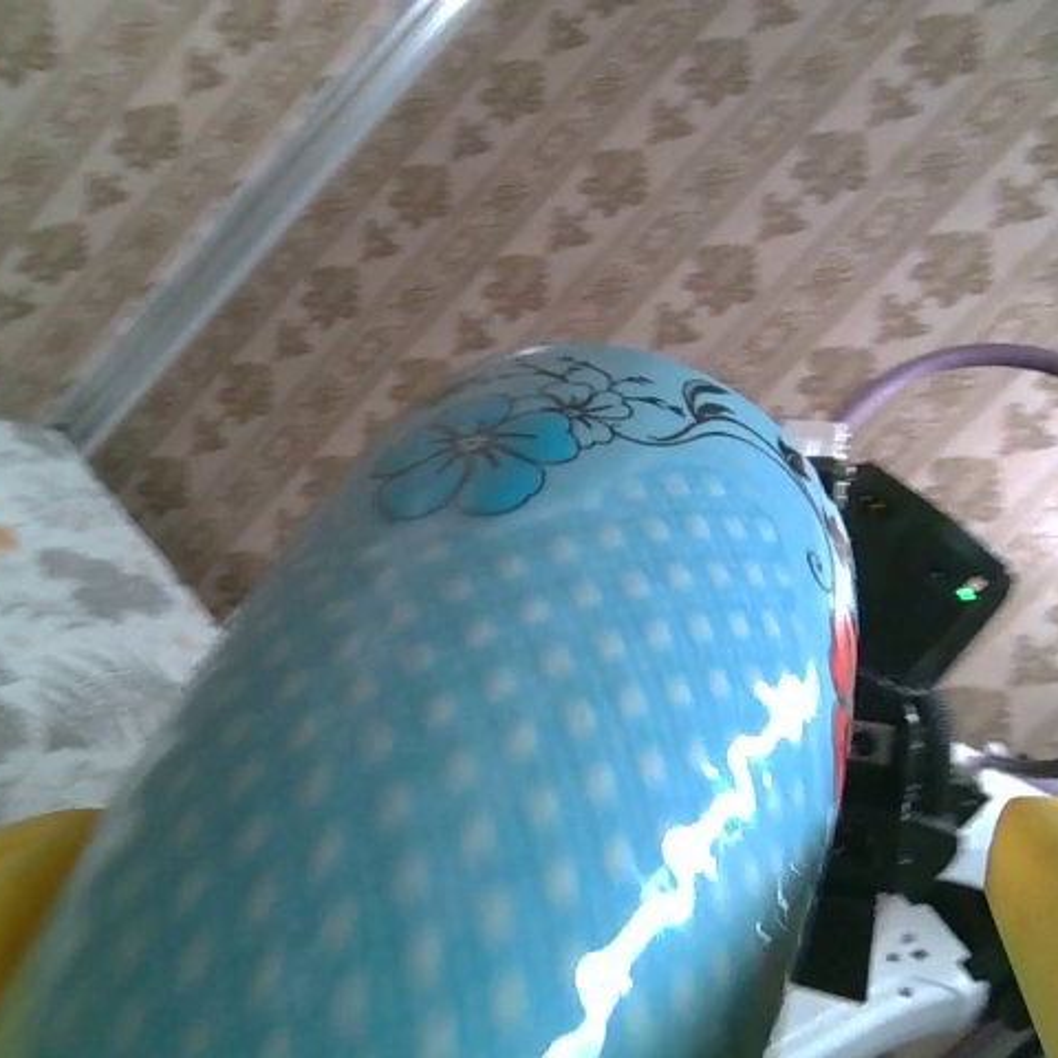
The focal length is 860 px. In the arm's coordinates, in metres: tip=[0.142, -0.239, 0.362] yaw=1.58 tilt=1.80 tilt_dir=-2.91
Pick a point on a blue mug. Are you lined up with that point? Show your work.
Blue mug: pixel (492, 787)
Spot straight below the gripper: (557, 844)
Offset right in the image ≈ -0.015 m
Offset up in the image ≈ -0.025 m, ignoring height (the point only appears above the landing spot because of the viewpoint)
Image right, in the arm's axes = (cos(yaw), sin(yaw)) = (cos(1.58), sin(1.58)) = (-0.009, 1.000)
Image up, in the arm's axes = (-sin(yaw), cos(yaw)) = (-1.000, -0.009)
Move = offset right × image right + offset up × image up = -0.015 × (-0.009, 1.000) + (-0.025) × (-1.000, -0.009) = (0.025, -0.015) m
Target = tip + move = (0.142, -0.239) + (0.025, -0.015) = (0.167, -0.254) m
Distance to move = √(0.025² + (-0.015)²) = 0.029 m
Lined up (within 0.02 m)? 0.029 ≥ 0.02, so no
